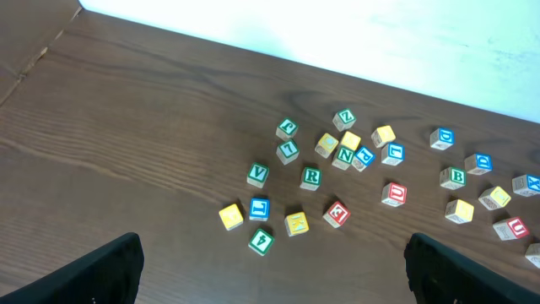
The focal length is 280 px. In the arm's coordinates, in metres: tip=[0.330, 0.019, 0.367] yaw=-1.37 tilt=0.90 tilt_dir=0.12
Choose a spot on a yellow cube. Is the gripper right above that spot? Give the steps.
Yellow cube: pixel (229, 214)
Going straight down, the gripper lands at: (244, 274)
Error right in the picture ~ -0.029 m
Error up in the picture ~ 0.089 m
Picture right, in the arm's axes = (cos(yaw), sin(yaw)) = (cos(-1.37), sin(-1.37)) = (0.199, -0.980)
Picture up, in the arm's axes = (-sin(yaw), cos(yaw)) = (0.980, 0.199)
Move = error right * picture right + error up * picture up = -0.029 * (0.199, -0.980) + 0.089 * (0.980, 0.199) = (0.081, 0.046) m
Goal = tip + move = (0.330, 0.019) + (0.081, 0.046) = (0.411, 0.065) m
Length of the move = sqrt(0.081**2 + 0.046**2) = 0.093 m
Lined up (within 0.02 m)? 0.093 >= 0.02, so no
